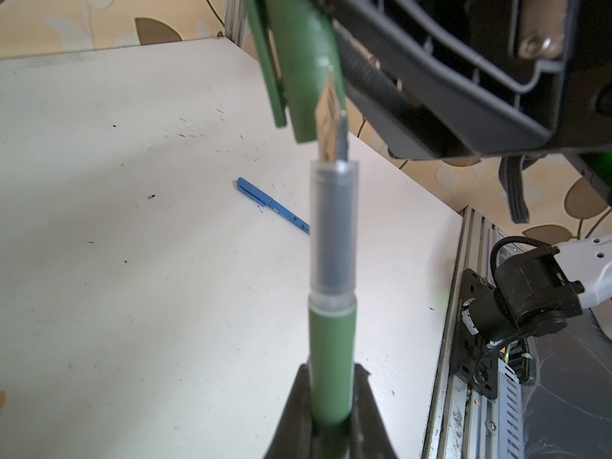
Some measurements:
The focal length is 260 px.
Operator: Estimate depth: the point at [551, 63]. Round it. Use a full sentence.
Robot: The point at [551, 63] lies at roughly 6 cm from the camera.
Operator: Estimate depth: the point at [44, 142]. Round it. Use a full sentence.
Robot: The point at [44, 142] lies at roughly 34 cm from the camera.
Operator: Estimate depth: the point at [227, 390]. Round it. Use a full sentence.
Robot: The point at [227, 390] lies at roughly 25 cm from the camera.
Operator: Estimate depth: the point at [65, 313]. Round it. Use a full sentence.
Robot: The point at [65, 313] lies at roughly 25 cm from the camera.
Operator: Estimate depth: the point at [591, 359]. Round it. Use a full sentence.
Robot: The point at [591, 359] lies at roughly 43 cm from the camera.
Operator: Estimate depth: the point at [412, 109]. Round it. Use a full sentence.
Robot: The point at [412, 109] lies at roughly 8 cm from the camera.
